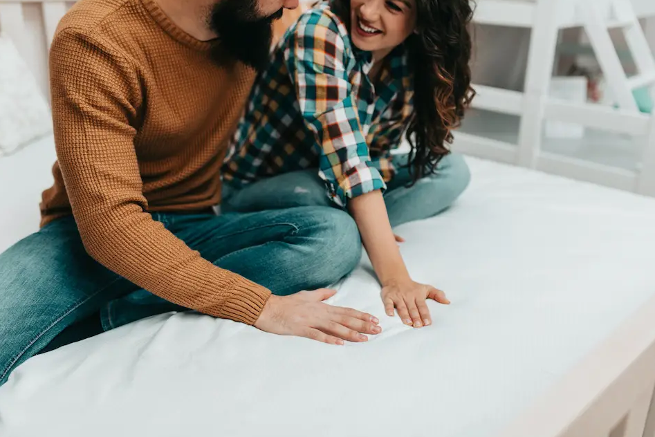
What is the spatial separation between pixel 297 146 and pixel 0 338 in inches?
23.7

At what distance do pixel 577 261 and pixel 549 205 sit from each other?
245mm

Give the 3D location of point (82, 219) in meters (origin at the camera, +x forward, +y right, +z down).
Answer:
(0.81, -0.32, 0.00)

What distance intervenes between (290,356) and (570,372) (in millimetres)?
330

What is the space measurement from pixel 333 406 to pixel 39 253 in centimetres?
50

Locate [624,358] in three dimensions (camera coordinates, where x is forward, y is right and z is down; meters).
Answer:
(0.57, 0.27, 0.13)

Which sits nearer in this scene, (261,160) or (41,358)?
(41,358)

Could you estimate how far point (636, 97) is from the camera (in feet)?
6.29

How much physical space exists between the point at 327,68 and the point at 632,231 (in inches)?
24.1

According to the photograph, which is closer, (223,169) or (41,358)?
(41,358)

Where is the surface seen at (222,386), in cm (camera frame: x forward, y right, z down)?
(70, -12, 19)

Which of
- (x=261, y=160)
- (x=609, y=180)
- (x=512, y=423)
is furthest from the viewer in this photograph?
(x=609, y=180)

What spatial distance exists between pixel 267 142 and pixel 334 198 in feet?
0.70

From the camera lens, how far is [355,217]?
1.02 metres

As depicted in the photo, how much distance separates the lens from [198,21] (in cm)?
89

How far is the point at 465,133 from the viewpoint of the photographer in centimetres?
235

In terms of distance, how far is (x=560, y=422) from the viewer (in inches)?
19.3

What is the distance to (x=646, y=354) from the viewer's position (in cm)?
59

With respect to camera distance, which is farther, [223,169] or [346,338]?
[223,169]

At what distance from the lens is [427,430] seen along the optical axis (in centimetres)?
63

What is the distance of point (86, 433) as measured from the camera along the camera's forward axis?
2.09 feet

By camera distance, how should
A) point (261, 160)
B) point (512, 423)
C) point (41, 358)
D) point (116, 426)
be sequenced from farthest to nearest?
point (261, 160), point (41, 358), point (116, 426), point (512, 423)

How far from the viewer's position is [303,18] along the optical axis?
1.04 meters
